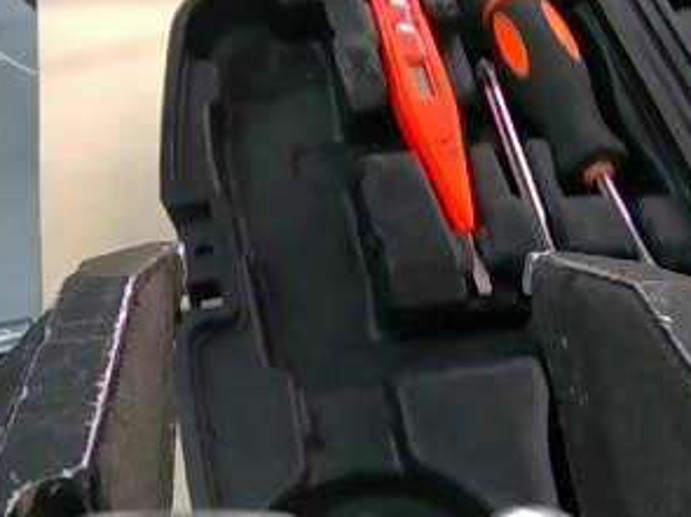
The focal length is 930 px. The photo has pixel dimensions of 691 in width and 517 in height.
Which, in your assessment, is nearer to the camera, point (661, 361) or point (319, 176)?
point (661, 361)

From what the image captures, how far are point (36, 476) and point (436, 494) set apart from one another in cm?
14.8

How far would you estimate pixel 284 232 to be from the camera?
0.866ft

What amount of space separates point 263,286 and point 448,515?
0.256 ft

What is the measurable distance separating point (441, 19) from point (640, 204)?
0.317 ft

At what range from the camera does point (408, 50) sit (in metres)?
0.29

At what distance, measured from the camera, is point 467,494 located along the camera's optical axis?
20.0cm

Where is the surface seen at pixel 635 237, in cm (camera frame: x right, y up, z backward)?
(7.5, 0.6, -24.5)

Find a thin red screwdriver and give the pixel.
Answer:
(432,115)

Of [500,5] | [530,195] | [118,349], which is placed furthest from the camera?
[500,5]

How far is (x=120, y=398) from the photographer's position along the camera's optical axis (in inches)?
2.76

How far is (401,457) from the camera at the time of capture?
8.22 inches

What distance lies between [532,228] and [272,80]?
10.7 cm

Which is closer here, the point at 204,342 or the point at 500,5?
the point at 204,342

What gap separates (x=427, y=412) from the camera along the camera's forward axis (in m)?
0.21

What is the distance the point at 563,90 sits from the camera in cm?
27.9

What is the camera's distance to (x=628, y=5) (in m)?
0.30

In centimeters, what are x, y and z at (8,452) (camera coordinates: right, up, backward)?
(-2.4, -1.4, -6.5)
